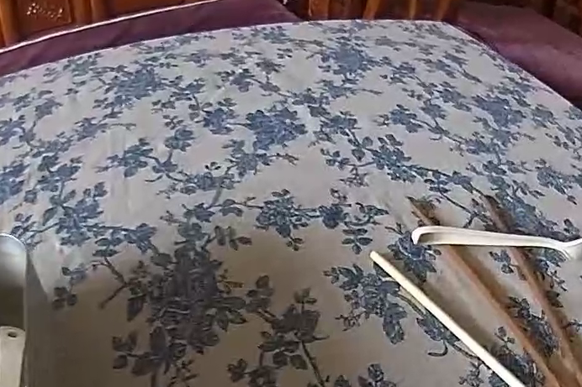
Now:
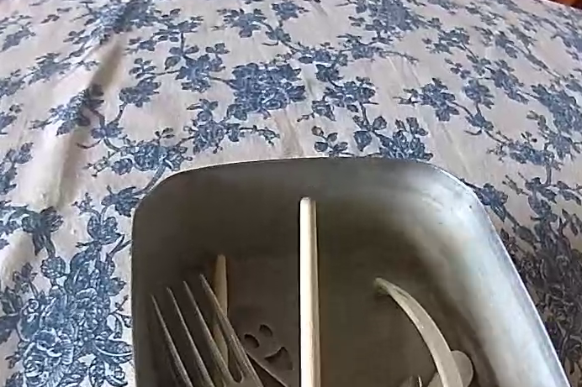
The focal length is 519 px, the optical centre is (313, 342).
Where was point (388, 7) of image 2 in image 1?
[137, 79]
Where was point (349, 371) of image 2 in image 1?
out of view
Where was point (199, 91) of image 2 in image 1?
out of view
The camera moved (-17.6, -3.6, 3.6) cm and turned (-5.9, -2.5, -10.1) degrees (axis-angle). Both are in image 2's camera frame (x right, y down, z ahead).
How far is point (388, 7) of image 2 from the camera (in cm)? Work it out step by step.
Match in image 1: (137, 79)
Lens distortion: too large to triangulate
Depth ~ 39.9 cm
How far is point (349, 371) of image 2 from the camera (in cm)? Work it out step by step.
Match in image 1: out of view, so can't triangulate
Depth ~ 19.5 cm
